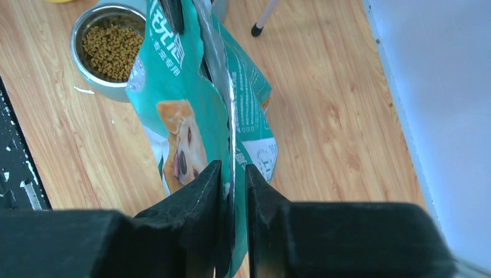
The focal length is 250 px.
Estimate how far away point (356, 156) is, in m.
0.53
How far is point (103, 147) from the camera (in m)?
0.43
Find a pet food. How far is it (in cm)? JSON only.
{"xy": [113, 43], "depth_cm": 41.0}
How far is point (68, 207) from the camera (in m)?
0.42
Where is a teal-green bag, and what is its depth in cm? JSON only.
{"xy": [176, 98], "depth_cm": 19.6}
